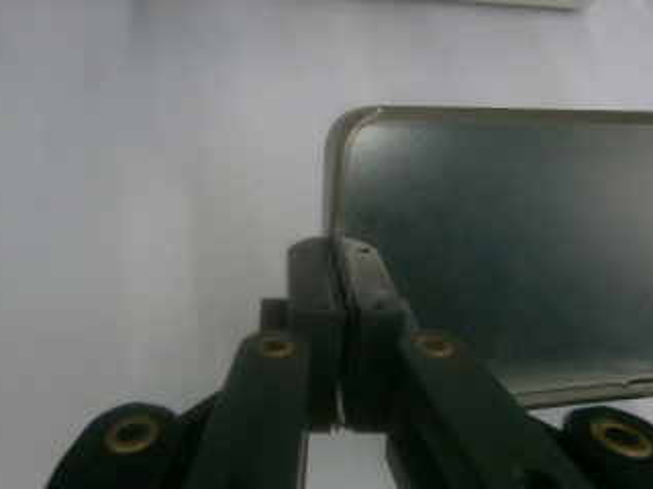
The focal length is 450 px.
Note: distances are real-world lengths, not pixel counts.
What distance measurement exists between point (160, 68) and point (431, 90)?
145 mm

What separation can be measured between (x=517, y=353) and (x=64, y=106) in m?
0.208

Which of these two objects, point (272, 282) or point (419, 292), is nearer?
point (419, 292)

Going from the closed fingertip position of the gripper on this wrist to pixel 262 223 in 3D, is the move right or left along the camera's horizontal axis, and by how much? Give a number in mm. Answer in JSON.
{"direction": "left", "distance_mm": 27}

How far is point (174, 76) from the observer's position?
215 millimetres

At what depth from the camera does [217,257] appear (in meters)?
0.183

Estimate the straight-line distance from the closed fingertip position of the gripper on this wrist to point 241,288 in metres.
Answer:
0.076

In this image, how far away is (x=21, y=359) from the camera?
0.150 m

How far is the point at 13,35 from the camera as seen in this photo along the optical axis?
20.3 centimetres

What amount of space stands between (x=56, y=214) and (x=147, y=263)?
44 millimetres

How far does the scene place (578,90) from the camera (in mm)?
279

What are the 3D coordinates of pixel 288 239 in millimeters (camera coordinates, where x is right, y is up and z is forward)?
(-17, 2, 194)

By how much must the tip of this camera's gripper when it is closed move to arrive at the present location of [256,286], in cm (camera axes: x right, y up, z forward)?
(-2.8, -1.1, 6.9)

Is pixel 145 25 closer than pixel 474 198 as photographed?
No

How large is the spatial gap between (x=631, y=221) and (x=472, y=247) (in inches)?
1.53

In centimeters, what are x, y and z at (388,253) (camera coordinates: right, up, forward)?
(1.4, -0.2, 10.4)

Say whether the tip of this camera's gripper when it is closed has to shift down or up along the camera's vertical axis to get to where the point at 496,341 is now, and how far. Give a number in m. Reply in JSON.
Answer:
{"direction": "down", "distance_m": 0.018}

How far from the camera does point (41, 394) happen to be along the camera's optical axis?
14.7 cm

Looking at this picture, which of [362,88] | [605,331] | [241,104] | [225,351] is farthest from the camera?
[362,88]

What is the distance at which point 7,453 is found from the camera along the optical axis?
138 mm

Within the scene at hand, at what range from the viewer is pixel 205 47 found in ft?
0.743

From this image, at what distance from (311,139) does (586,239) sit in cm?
13.8

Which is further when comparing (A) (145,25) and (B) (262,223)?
(A) (145,25)

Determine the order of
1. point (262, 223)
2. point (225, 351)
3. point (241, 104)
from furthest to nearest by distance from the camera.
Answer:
point (241, 104) → point (262, 223) → point (225, 351)

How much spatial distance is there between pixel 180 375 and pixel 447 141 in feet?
0.407

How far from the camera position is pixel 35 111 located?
0.190 metres

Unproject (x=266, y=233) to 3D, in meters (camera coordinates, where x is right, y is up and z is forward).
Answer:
(-0.027, 0.005, 0.193)
